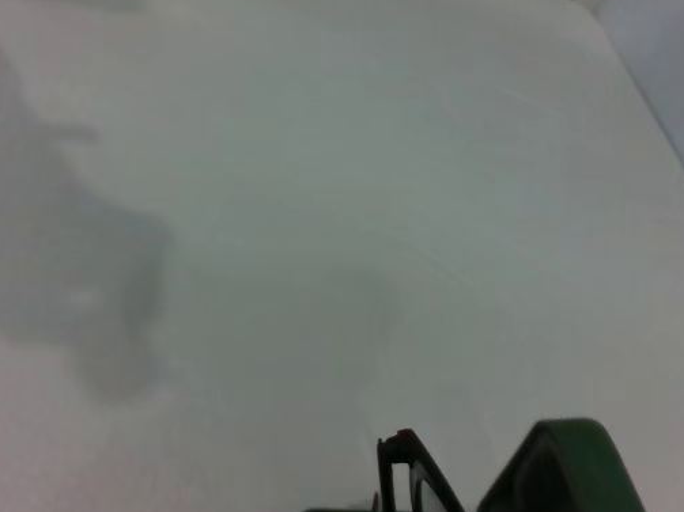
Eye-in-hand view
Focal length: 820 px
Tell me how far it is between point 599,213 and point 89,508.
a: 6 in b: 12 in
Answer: b
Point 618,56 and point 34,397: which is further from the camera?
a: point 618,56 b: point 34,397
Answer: a
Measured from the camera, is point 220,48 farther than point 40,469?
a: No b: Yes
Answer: b
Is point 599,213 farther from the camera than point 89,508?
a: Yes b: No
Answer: a
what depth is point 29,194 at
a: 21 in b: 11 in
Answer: b
